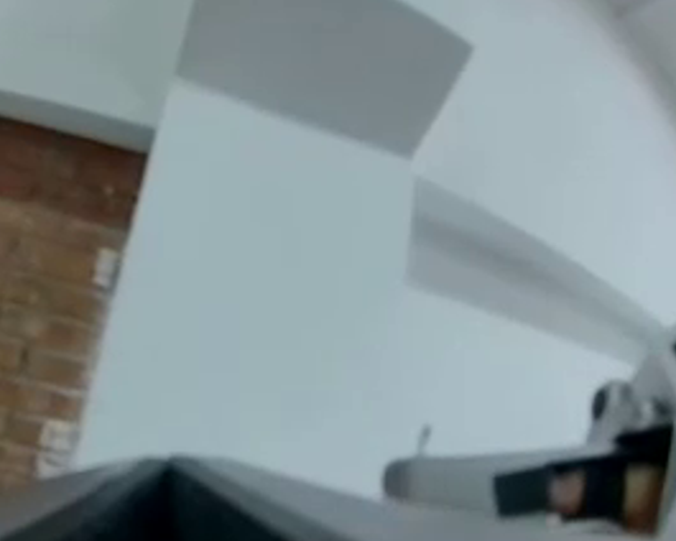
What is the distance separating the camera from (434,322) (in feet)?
3.021

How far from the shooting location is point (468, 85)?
2.774ft

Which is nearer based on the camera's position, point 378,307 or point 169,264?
point 169,264

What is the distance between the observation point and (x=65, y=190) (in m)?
0.511

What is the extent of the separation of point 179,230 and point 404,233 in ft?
1.137

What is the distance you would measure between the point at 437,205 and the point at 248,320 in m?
0.501

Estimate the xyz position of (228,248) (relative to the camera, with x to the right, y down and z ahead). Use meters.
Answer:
(-0.133, -0.027, 0.471)

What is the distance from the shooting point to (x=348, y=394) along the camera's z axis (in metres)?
0.548

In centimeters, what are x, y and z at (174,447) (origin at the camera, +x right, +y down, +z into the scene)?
(-18.0, 21.9, 41.2)

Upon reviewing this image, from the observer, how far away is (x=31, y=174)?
0.479 metres

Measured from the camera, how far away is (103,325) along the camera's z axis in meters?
0.532

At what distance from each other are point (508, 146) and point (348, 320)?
1.973ft

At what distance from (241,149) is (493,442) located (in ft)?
3.161

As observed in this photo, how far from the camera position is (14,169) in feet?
1.515

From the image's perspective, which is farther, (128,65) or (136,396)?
(128,65)

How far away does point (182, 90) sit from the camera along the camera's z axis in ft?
1.510

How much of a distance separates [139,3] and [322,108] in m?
0.342

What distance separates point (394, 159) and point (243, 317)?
0.354 m

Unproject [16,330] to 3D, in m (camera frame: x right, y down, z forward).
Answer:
(-0.484, 0.101, 0.449)

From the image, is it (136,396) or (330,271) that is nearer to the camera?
(136,396)

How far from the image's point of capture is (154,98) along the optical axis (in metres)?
0.486
